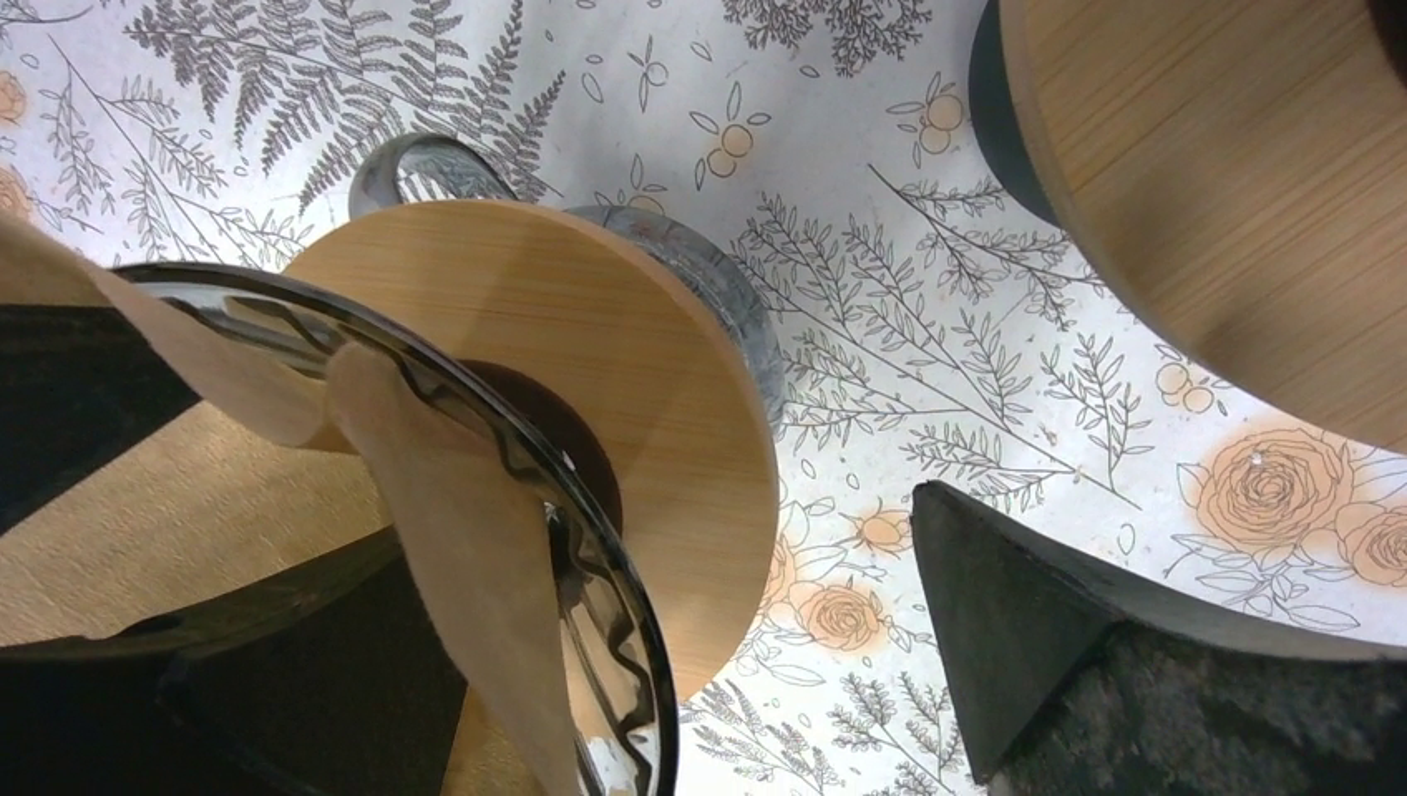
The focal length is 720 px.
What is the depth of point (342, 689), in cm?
8.5
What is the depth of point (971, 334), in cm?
22.2
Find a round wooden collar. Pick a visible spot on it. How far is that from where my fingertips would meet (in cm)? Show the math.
Where the fingertips would meet: at (706, 494), depth ≈ 14.9 cm
Round wooden collar: at (535, 297), depth ≈ 13.0 cm
Forward = object depth - fingertip depth = 13.0 - 14.9 = -1.9 cm
Right of the fingertips ≈ -3.1 cm
Down from the fingertips ≈ -3.8 cm
Distance = sqrt(forward^2 + right^2 + down^2) = sqrt((-1.9)^2 + (-3.1)^2 + (-3.8)^2) = 5.3 cm
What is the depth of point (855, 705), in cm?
27.0
